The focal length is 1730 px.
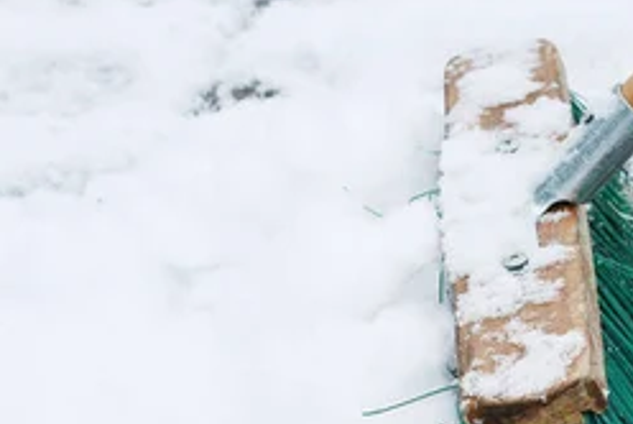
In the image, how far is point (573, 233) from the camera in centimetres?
199

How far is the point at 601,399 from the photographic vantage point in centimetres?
183

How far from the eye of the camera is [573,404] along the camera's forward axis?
1.83 m

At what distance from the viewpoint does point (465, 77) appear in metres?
2.28

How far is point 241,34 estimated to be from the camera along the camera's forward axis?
2.74 m

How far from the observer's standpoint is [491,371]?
1859 mm
